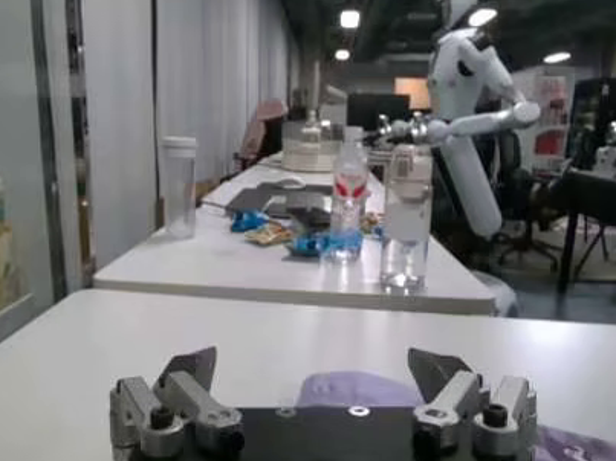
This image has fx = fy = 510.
From the lens, the shirt at [349, 391] is about 43.0 centimeters away.
Looking at the spot at [213, 54] and the spot at [3, 377], the one further back is the spot at [213, 54].
The range from the camera to the spot at [476, 34] is 208.8 centimeters.
The distance between the lens and the spot at [194, 281] is 73.2 centimeters.
The spot at [207, 60] sits 416.9 centimeters from the camera.
The scene depth at the spot at [569, 425] is 42.7 centimeters.
